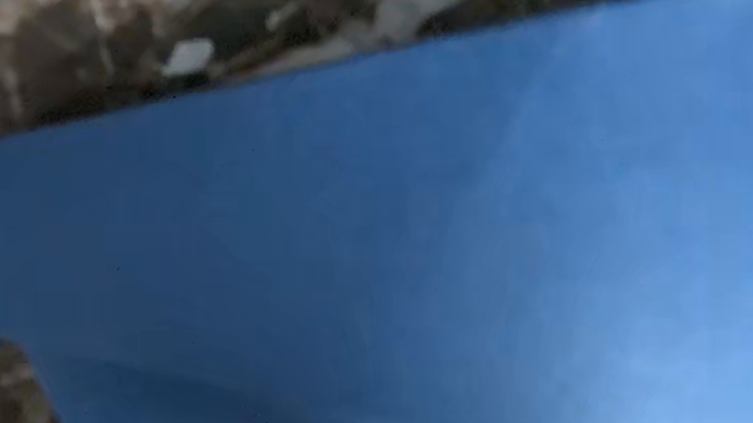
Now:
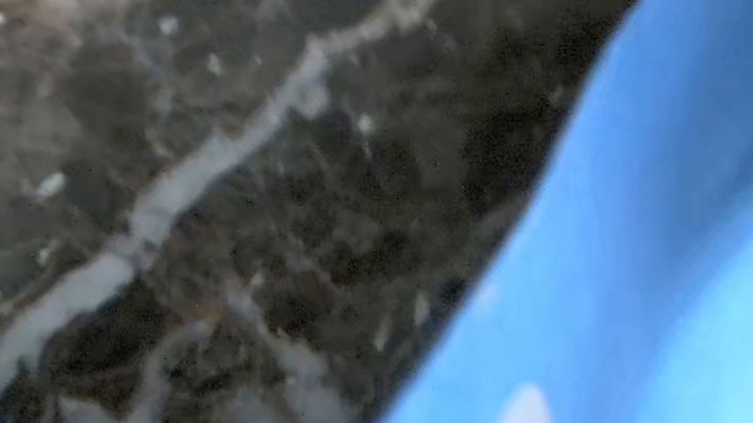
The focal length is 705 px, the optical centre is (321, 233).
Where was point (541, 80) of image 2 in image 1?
out of view
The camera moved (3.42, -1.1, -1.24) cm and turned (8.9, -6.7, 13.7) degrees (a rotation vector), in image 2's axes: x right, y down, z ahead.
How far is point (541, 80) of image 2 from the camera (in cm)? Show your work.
Same point in image 1: out of view, so can't triangulate
Depth ≈ 9.7 cm
